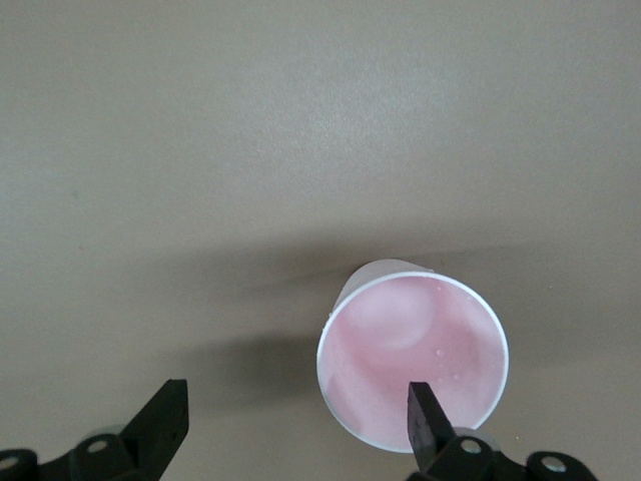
[request] i need the depth for the spot at pixel (x=25, y=114)
[reply] 8.8 inches
[request] Depth of the spot at pixel (x=301, y=43) from the viewer?
[reply] 8.4 inches
[request] How far off is the spot at pixel (x=433, y=100) from the spot at pixel (x=565, y=202)?
[reply] 3.8 inches
[request] I'd like the distance from the camera to the spot at pixel (x=433, y=100).
[reply] 8.5 inches
